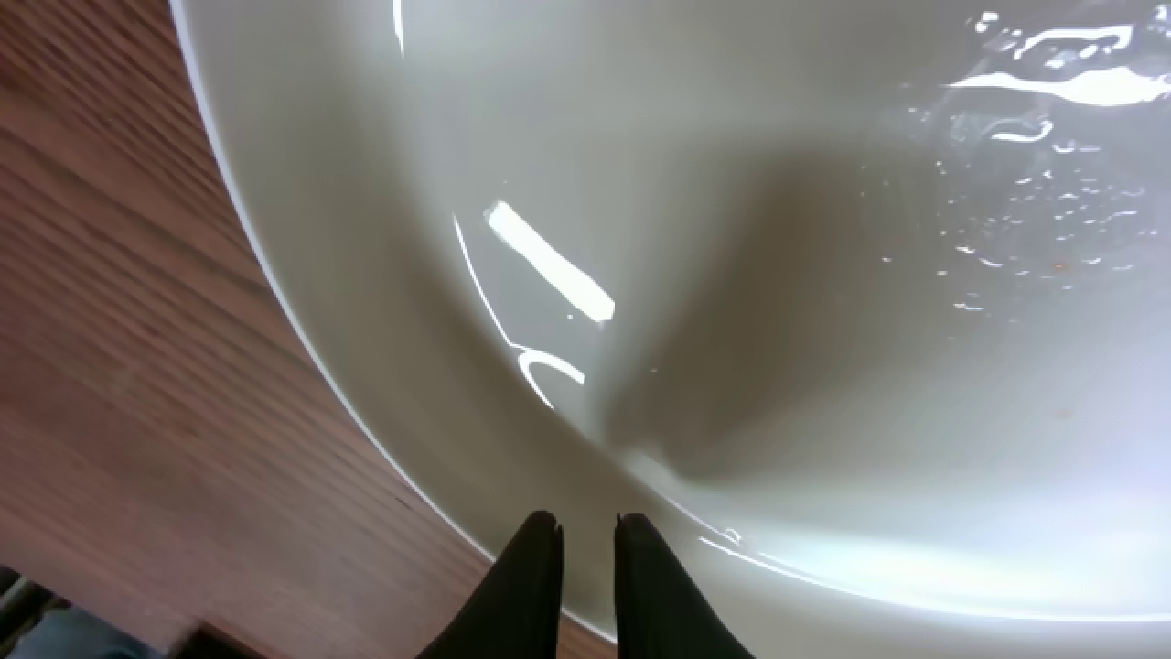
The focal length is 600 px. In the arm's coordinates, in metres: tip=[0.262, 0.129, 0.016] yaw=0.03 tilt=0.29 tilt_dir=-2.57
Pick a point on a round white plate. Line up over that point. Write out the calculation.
Round white plate: at (732, 275)
Spot straight below the gripper: (602, 475)
Offset right in the image ≈ 0.016 m
Offset up in the image ≈ 0.040 m
Image right, in the arm's axes = (cos(yaw), sin(yaw)) = (cos(0.03), sin(0.03)) = (1.000, 0.030)
Image up, in the arm's axes = (-sin(yaw), cos(yaw)) = (-0.030, 1.000)
Move = offset right × image right + offset up × image up = 0.016 × (1.000, 0.030) + 0.040 × (-0.030, 1.000) = (0.015, 0.040) m
Target = tip + move = (0.262, 0.129) + (0.015, 0.040) = (0.277, 0.169) m
Length of the move = √(0.015² + 0.040²) = 0.043 m
Already lined up (within 0.02 m)? 0.043 ≥ 0.02, so no
